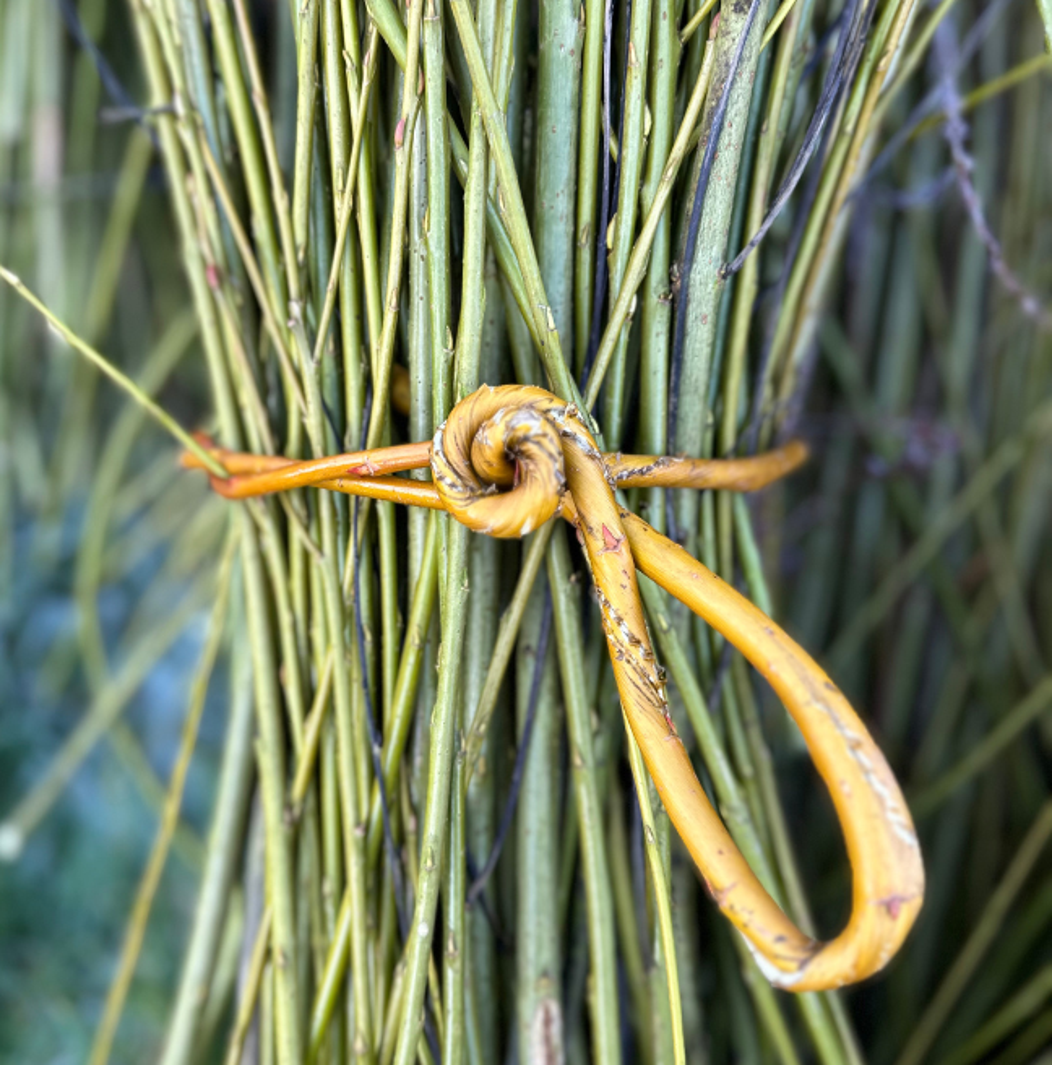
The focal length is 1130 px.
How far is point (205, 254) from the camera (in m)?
0.352
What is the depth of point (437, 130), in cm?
28.5
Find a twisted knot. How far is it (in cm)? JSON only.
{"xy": [578, 482], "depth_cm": 27.0}
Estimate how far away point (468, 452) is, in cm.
27.0
